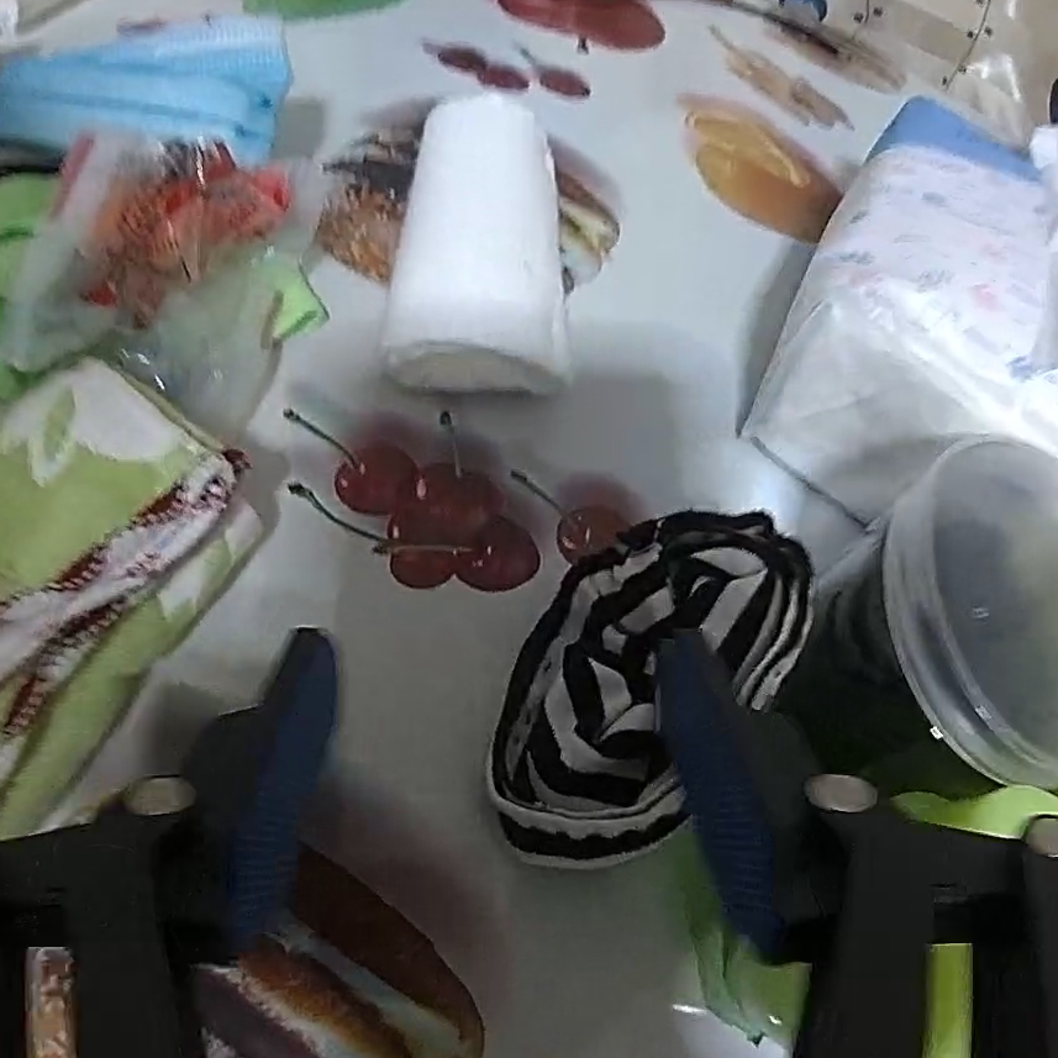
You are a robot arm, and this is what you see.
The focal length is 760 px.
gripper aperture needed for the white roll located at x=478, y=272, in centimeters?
around 4.1 centimeters
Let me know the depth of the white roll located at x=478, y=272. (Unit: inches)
around 7.0 inches
